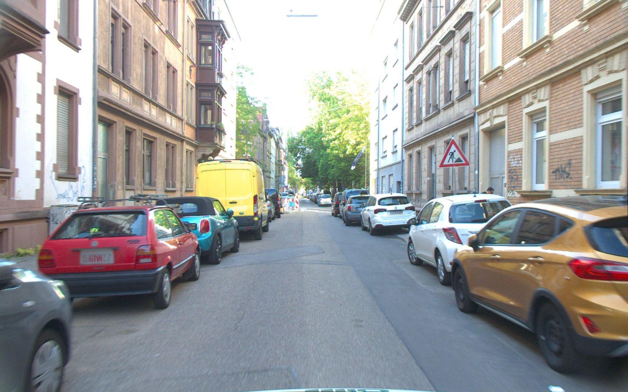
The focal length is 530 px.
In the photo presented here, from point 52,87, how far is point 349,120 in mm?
41804

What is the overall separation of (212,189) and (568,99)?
10.3 metres

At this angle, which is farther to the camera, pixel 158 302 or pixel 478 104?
pixel 478 104

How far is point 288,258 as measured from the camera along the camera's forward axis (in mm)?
12338

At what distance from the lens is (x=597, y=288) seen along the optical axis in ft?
14.2

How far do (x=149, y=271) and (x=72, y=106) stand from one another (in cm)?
930

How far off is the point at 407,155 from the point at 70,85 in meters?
20.0

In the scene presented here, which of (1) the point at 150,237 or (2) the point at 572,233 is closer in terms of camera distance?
(2) the point at 572,233

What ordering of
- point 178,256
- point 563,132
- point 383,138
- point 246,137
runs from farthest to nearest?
1. point 246,137
2. point 383,138
3. point 563,132
4. point 178,256

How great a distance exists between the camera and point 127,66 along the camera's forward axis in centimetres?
1847

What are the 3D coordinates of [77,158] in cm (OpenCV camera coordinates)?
(-651, -89, 1422)

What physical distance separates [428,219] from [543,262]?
5963 millimetres

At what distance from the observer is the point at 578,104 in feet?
38.1

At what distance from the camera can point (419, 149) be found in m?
27.3

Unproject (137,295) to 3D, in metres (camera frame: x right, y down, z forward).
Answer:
(-2.26, 1.22, 6.56)

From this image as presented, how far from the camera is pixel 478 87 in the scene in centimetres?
1791

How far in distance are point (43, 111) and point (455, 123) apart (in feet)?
46.3

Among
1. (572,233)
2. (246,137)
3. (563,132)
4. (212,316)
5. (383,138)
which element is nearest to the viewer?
(572,233)

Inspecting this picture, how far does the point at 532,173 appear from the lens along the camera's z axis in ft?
46.6

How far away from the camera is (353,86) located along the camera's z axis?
56.7 m

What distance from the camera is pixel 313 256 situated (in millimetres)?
12605

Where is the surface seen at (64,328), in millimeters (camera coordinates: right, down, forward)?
(-1923, 974, 3990)

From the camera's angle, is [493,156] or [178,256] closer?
[178,256]
